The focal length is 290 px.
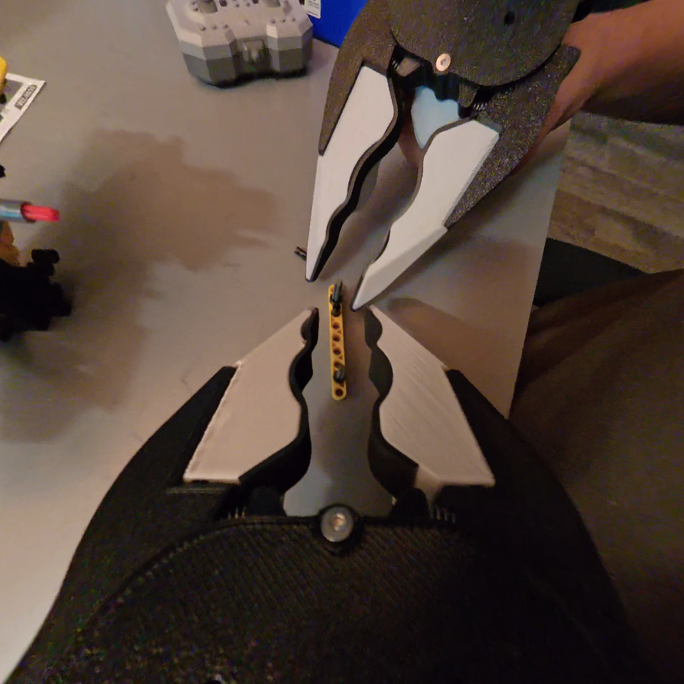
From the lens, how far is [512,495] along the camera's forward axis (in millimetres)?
60

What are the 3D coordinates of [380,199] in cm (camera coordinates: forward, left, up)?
(21.7, -2.9, 10.8)

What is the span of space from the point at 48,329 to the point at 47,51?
0.247 metres

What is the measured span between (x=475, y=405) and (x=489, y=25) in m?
0.145

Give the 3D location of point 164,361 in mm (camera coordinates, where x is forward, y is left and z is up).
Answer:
(164, 101, -11)

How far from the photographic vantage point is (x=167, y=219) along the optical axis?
0.635 ft

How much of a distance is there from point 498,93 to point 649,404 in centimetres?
15.4

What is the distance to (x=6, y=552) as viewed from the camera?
0.130 meters

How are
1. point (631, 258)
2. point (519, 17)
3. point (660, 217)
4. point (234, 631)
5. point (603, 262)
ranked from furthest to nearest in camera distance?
point (660, 217), point (631, 258), point (603, 262), point (519, 17), point (234, 631)

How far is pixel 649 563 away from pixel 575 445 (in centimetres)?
4.9

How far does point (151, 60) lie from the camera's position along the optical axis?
9.46 inches

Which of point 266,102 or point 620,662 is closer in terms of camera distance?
point 620,662

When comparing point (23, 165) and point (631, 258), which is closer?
point (23, 165)

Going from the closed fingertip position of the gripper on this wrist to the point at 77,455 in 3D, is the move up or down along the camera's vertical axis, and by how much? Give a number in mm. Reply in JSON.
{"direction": "down", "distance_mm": 71}

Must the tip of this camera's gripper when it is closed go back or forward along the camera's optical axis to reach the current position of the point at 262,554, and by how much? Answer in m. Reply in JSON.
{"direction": "back", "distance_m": 0.105}

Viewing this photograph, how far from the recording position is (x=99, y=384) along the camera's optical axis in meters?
0.156

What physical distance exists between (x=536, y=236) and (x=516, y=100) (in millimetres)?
131

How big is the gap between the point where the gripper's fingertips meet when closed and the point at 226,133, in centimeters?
18.7

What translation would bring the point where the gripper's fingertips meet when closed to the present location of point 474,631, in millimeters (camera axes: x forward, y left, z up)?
(-112, -19, -55)

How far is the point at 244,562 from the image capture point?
4.7cm

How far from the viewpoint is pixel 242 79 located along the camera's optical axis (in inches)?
9.60

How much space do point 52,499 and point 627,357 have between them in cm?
30.1

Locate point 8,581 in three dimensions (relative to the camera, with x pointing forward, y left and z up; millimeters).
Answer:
(126, 147, -106)

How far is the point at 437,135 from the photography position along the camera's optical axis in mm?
129

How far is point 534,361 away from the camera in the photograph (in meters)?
0.194

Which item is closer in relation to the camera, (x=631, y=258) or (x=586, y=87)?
(x=586, y=87)

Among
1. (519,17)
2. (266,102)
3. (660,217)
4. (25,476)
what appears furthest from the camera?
(660,217)
